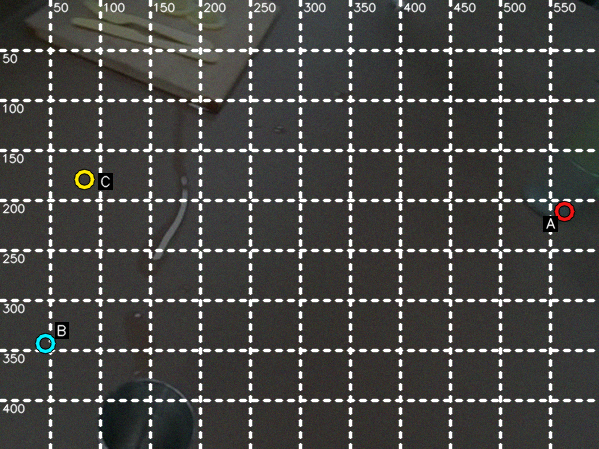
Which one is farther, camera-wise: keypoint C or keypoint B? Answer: Keypoint C.
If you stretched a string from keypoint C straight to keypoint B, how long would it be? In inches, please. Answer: 7.1 in.
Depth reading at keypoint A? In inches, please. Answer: 30.6 in.
